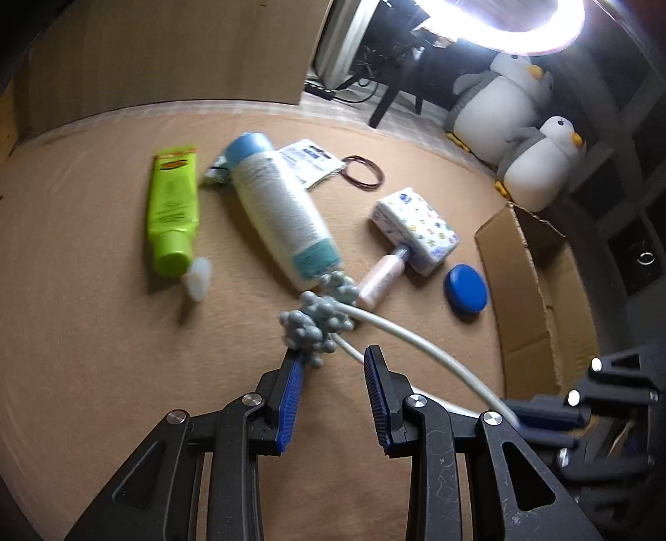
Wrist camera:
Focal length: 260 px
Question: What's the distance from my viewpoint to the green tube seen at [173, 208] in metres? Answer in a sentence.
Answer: From where the picture was taken, the green tube seen at [173, 208] is about 0.163 m away.

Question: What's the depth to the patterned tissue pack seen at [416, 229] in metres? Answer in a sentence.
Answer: The distance from the camera to the patterned tissue pack seen at [416, 229] is 0.204 m.

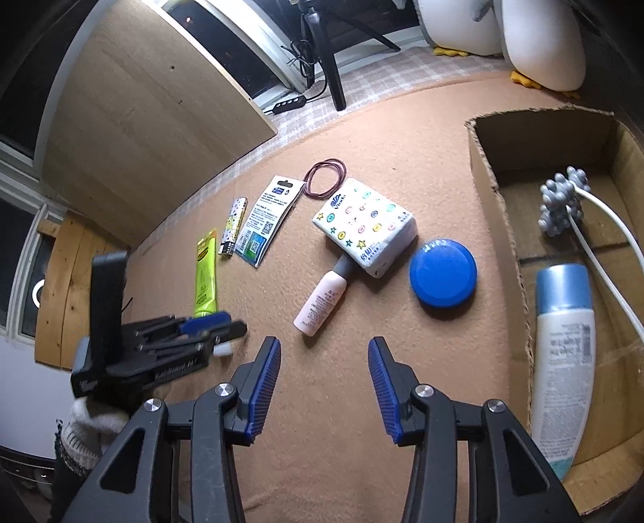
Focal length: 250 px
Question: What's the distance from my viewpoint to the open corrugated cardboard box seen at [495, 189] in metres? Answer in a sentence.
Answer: From where the picture was taken, the open corrugated cardboard box seen at [495, 189] is about 0.103 m away.

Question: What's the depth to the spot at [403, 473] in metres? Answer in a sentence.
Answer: The distance from the camera to the spot at [403, 473] is 0.138 m.

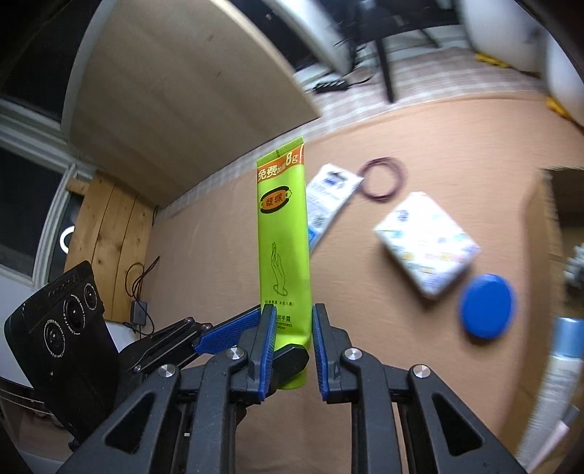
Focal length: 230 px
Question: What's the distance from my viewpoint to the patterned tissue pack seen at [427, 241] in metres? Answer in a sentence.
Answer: From where the picture was taken, the patterned tissue pack seen at [427, 241] is about 0.149 m away.

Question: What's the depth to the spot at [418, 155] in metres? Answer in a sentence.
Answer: The distance from the camera to the spot at [418, 155] is 0.194 m.

